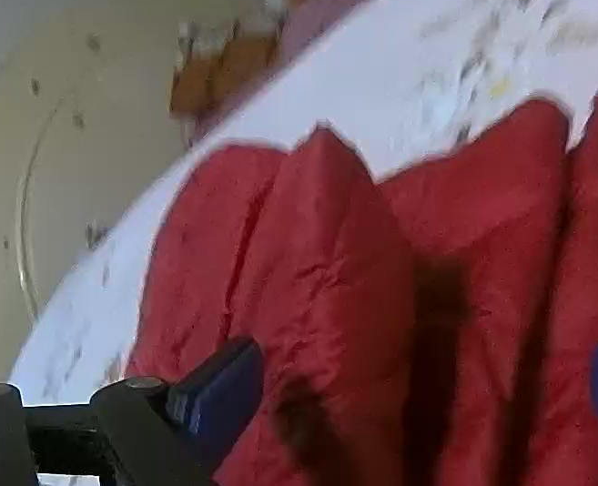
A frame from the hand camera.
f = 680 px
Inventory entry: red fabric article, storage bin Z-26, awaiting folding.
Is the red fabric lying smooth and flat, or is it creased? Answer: The red fabric is creased and gathered into raised folds.
what is distance between the spot @ (46,140) and the point at (123,82)
Use meters. Tell me briefly. Answer: Around 0.35 m, point to point.
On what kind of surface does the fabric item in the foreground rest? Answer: It rests on a white surface with a scattered, multicoloured pattern, which resembles a printed sheet.
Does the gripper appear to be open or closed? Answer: The gripper appears to be open, with its visible parts set well apart at the left and right of the view.
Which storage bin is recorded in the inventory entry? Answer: Bin Z-26
Does the point at (259,84) sit beyond the 2.6 m mark from the camera? Write 1 for yes and 0 for no. Answer: 0
